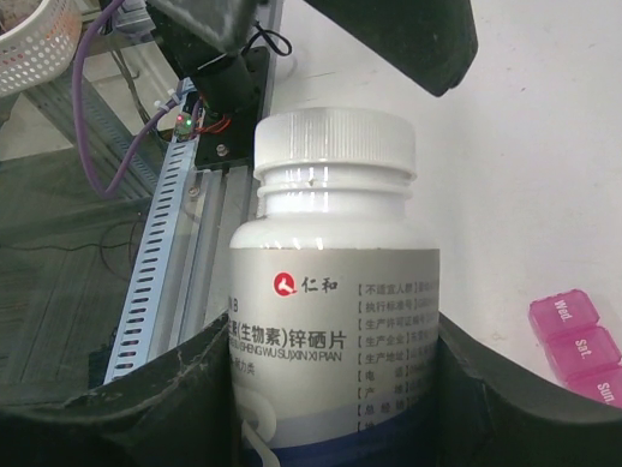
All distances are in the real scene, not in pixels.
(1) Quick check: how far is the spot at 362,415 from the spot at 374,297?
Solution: Roughly 0.9 in.
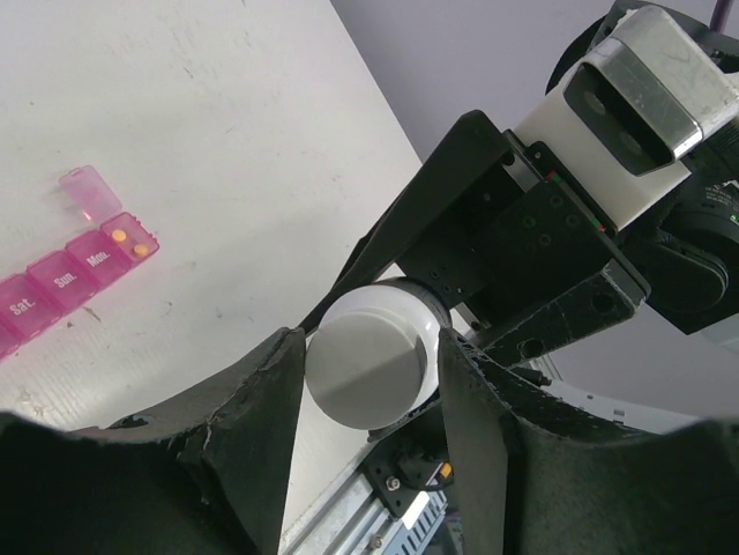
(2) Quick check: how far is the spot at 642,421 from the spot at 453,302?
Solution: Roughly 10.0 in.
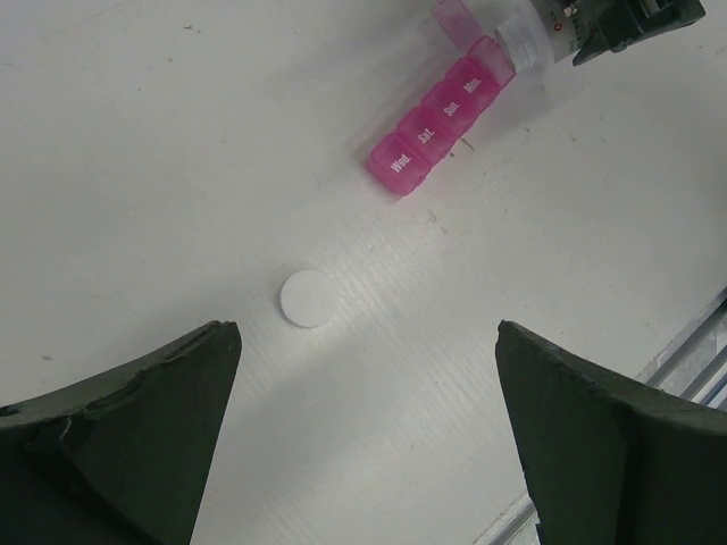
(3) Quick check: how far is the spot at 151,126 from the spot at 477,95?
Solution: Roughly 9.0 in.
